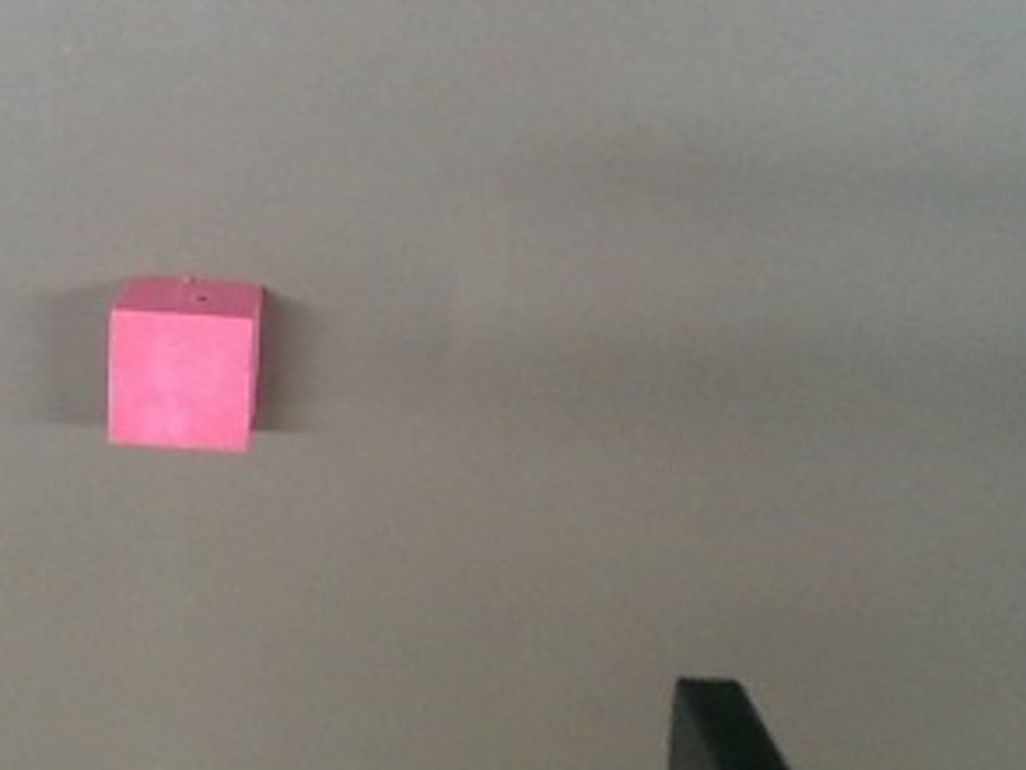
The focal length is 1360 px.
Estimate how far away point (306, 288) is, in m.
0.625
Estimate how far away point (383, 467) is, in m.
0.643
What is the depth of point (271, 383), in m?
0.633
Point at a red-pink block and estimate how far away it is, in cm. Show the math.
Pixel: (187, 334)
Opposite edges: (176, 445), (190, 277)
Size in the image = sqrt((190 - 176)**2 + (445 - 277)**2) = 169 px
True size ~ 7.4 cm
Depth = focal length * true size / size in the image = 1360 * 7.4 / 169 = 59.6 cm
